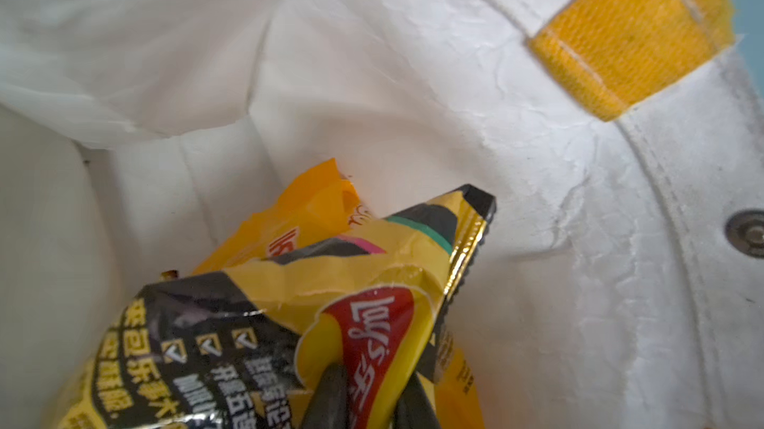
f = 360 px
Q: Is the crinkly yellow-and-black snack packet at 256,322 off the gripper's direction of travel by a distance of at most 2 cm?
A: No.
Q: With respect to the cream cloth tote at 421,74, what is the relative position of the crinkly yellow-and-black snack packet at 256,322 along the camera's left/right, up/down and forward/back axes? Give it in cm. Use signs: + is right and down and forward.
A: -4.5, 6.6, -3.3
